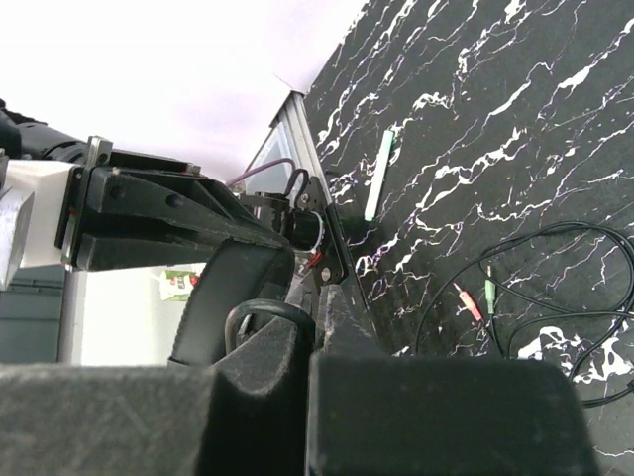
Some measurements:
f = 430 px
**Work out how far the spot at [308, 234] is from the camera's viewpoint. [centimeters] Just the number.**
64.5

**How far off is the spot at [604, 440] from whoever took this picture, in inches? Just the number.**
12.4

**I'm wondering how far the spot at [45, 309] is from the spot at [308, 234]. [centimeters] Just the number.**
211.7

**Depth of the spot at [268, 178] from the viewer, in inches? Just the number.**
34.5

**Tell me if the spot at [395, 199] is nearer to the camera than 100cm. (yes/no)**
Yes

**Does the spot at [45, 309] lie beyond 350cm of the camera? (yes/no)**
No

